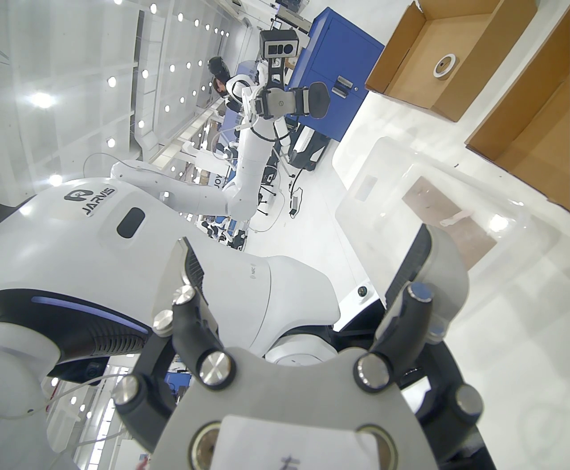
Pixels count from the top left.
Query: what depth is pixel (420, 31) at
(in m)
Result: 0.52 meters
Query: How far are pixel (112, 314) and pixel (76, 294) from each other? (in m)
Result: 0.05 meters
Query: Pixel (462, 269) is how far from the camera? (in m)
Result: 0.07 meters
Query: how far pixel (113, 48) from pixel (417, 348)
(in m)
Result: 5.97 meters
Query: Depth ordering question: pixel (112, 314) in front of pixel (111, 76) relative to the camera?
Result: yes
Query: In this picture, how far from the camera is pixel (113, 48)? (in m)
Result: 3.59 meters
